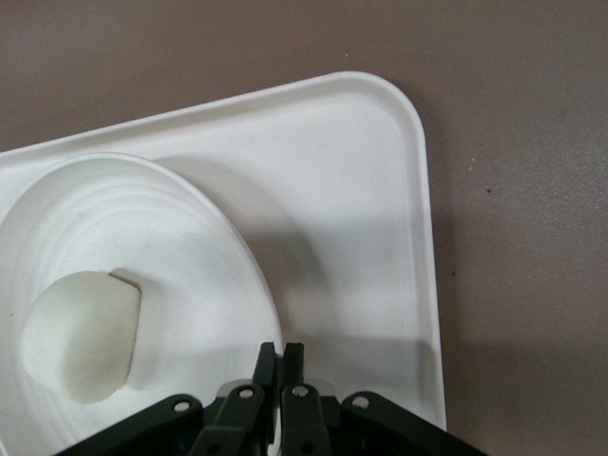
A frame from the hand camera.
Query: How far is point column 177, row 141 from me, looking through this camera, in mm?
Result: 197 mm
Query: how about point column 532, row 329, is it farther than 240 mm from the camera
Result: no
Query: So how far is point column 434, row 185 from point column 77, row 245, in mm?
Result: 192 mm
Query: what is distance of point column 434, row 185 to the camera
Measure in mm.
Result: 155 mm
